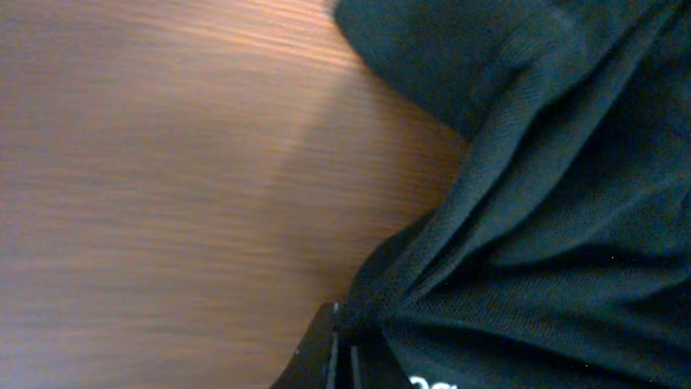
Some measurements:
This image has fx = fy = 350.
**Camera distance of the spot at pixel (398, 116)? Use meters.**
The depth is 0.120 m.

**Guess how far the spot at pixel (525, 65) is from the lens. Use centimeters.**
The camera is 11.2 cm from the spot at pixel (525, 65).

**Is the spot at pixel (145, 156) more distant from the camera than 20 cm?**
No

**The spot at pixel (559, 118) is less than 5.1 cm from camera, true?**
No

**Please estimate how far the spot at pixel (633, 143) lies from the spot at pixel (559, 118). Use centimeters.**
About 3.6 cm apart.

